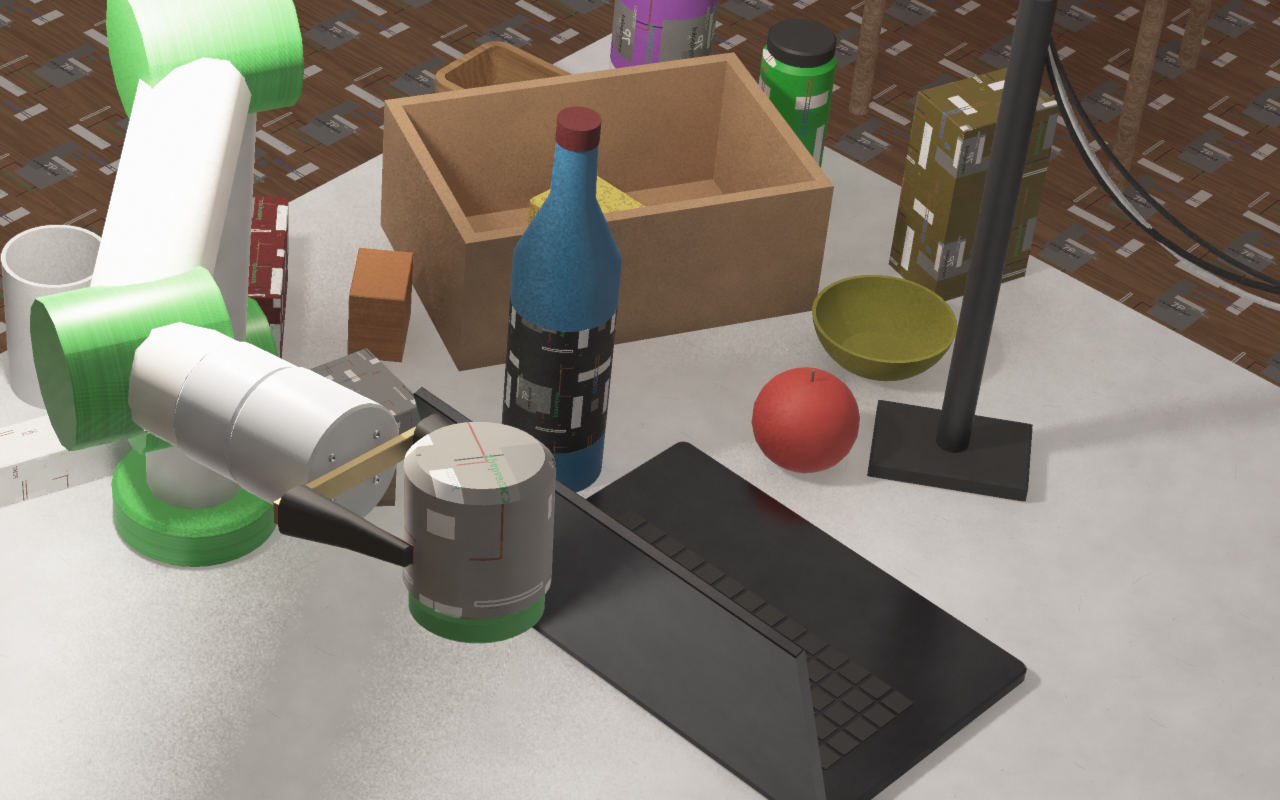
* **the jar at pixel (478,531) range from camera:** 1.45m
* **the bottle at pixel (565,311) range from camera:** 1.97m
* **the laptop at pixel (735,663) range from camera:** 1.74m
